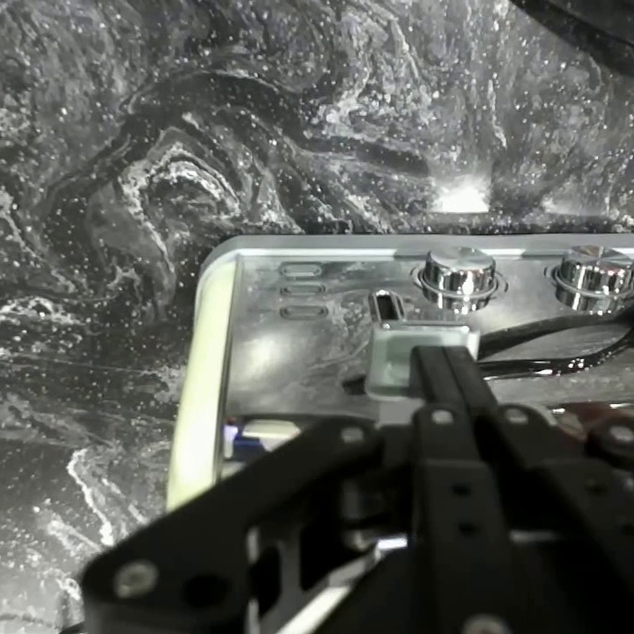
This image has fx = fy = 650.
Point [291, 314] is 8 cm above the countertop.
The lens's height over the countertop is 29 cm.
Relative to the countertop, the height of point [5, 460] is 0 cm.
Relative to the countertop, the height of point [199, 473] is 15 cm.
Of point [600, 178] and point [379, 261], point [379, 261] is higher.
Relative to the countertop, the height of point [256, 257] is 3 cm.
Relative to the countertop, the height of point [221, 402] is 13 cm.
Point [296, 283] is 6 cm above the countertop.
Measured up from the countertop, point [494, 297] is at 6 cm.
